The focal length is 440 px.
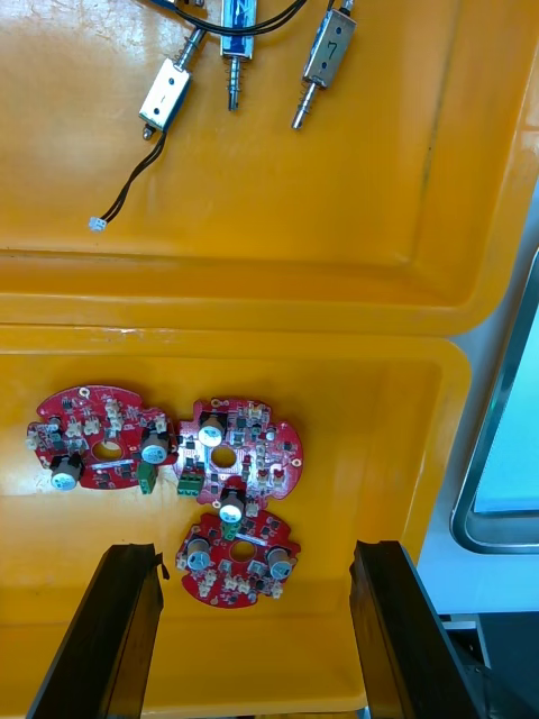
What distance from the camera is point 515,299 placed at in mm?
279

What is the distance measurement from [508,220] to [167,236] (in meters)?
0.172

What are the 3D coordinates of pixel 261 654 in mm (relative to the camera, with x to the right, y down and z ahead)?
(2, 247, 353)

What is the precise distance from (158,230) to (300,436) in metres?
0.165

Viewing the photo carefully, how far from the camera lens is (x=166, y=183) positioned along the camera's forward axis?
239 mm

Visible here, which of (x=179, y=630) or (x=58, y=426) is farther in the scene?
(x=179, y=630)

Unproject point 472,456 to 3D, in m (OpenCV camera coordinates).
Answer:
(0.149, 0.076, 0.306)

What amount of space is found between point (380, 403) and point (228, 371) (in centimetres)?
10.5

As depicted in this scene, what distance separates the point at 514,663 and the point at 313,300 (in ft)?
2.368

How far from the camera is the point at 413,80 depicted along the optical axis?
0.228 m

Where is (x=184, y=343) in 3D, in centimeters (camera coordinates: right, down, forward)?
(-3.5, -0.2, 20.8)

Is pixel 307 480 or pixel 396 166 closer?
pixel 396 166

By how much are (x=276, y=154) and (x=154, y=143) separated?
0.065 m

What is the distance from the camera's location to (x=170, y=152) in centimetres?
23.3

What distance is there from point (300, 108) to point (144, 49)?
0.082 metres

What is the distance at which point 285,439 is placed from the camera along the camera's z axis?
29.3 centimetres

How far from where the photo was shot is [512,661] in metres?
0.630

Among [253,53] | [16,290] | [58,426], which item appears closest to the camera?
[16,290]

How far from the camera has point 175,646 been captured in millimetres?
356

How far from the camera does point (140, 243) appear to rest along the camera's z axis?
25.0cm

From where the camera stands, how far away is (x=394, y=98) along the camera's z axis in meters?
0.231

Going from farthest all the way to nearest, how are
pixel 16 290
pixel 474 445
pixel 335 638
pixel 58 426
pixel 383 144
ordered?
pixel 335 638 > pixel 474 445 > pixel 58 426 > pixel 383 144 > pixel 16 290

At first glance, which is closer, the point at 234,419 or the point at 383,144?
the point at 383,144
